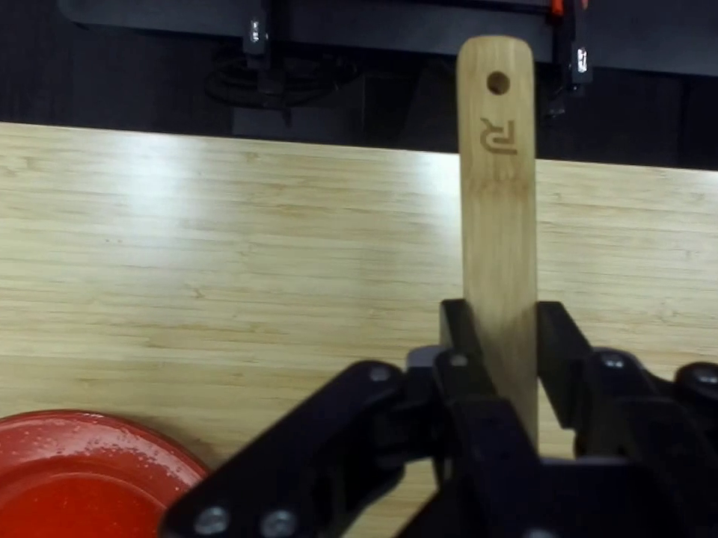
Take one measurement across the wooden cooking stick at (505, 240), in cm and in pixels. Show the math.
Physical size ≈ 2.1 cm
Endpoints: (462, 242), (536, 239)
Size in pixels = √((536 - 462)² + (242 - 239)²) = 74 px
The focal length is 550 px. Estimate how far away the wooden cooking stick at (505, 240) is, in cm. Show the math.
Distance = focal length · physical size / size in pixels = 550 · 2.1 / 74 = 15.6 cm
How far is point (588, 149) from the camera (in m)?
1.261
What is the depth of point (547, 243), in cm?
38.9
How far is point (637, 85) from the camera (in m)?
1.263
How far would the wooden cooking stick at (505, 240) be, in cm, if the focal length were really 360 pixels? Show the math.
Distance = focal length · physical size / size in pixels = 360 · 2.1 / 74 = 10.2 cm
